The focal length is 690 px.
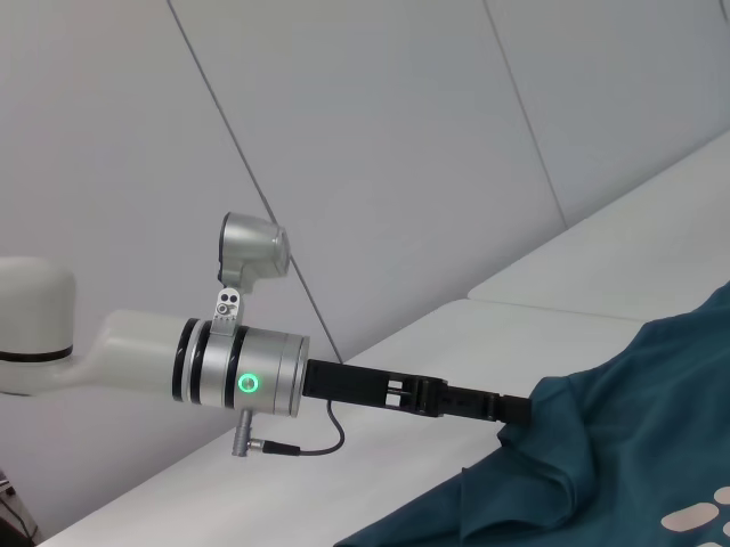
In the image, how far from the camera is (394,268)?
91.8 centimetres

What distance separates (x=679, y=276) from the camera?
674 millimetres

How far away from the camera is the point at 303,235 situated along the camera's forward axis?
0.875 m

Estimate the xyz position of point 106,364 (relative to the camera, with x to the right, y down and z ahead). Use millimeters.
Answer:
(-169, 56, 444)

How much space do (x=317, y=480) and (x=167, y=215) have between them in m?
0.374

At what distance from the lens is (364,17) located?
2.840 feet

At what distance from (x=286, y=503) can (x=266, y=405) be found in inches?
6.62

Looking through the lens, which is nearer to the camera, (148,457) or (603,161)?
(148,457)

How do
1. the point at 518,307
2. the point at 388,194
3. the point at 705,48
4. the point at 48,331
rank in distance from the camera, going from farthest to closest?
the point at 705,48
the point at 388,194
the point at 518,307
the point at 48,331

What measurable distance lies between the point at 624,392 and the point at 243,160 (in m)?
0.521

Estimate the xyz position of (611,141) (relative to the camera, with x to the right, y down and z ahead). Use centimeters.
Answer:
(35.0, -19.6, 101.3)

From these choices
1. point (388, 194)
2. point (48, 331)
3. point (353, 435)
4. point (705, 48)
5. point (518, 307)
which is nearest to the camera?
point (48, 331)

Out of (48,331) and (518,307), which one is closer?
(48,331)

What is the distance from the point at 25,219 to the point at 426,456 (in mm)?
504

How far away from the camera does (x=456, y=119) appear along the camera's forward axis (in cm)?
92.5

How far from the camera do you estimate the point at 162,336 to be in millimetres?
449

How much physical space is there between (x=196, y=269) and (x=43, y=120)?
228 mm

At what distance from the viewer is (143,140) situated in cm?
78.7

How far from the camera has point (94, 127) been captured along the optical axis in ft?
2.517

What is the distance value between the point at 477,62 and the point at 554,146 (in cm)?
16.5

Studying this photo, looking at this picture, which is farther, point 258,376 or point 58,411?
point 58,411

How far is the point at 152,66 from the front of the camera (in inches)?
30.73

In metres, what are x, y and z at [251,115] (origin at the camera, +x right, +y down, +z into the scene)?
(-0.144, -0.194, 0.832)
